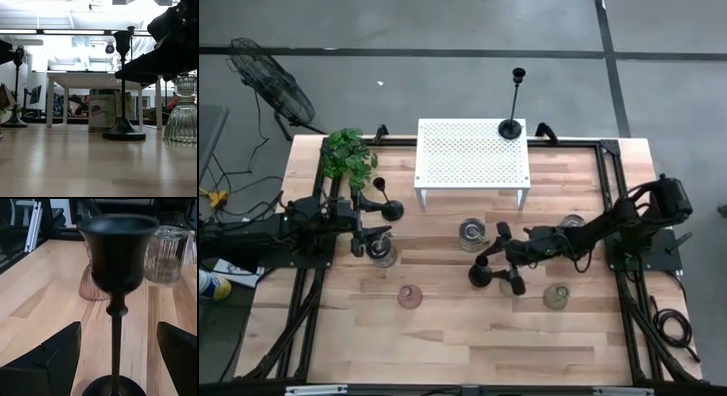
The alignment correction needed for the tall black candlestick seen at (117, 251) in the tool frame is 0.3 inches left and 2.0 inches up.
